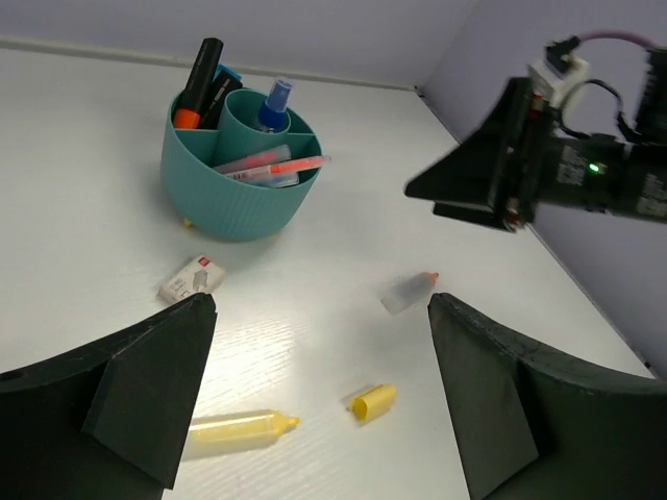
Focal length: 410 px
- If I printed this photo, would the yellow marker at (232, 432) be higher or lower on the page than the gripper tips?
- lower
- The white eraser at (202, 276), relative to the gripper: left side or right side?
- left
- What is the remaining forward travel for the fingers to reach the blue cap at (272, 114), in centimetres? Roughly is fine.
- approx. 25 cm
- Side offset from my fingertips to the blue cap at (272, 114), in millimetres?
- left 50 mm
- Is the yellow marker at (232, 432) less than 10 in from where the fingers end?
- yes
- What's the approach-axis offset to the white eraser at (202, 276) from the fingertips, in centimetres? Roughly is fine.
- approx. 13 cm
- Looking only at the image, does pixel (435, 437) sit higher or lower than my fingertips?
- lower
